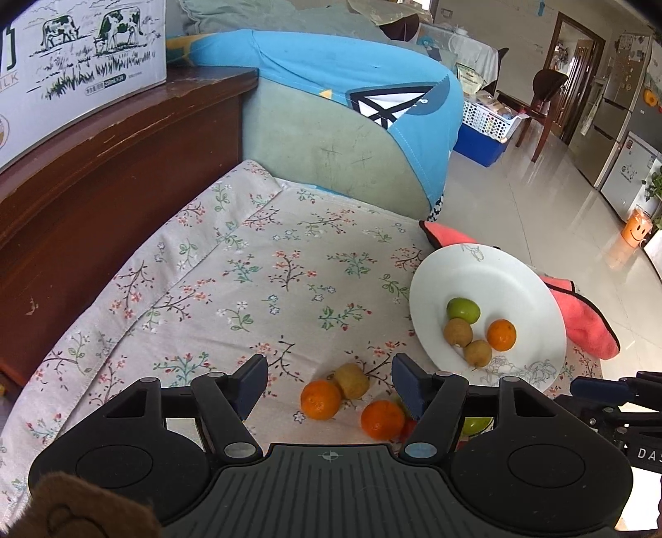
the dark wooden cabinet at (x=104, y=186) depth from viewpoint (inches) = 8.2
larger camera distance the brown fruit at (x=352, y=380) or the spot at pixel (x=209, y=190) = spot at pixel (x=209, y=190)
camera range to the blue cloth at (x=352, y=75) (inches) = 13.1
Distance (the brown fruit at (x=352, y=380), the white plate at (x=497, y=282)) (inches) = 9.2
